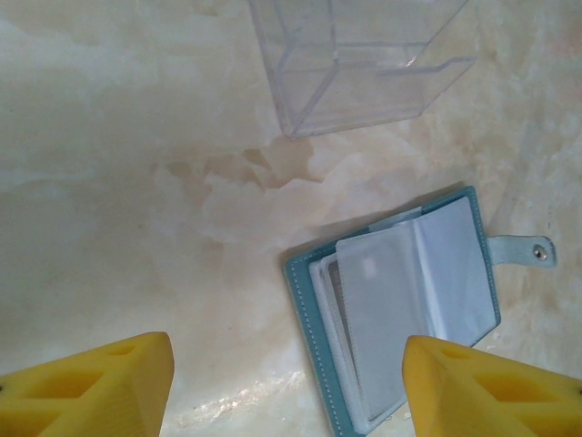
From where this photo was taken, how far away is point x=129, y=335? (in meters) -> roughly 0.141 m
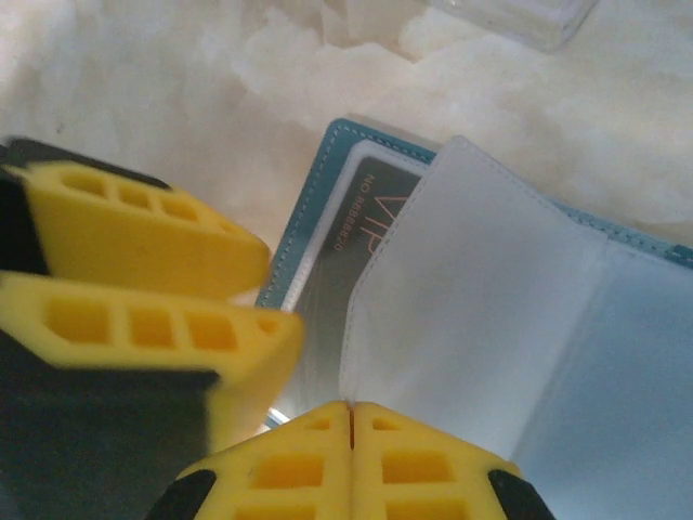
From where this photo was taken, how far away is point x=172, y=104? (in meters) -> roughly 0.173 m
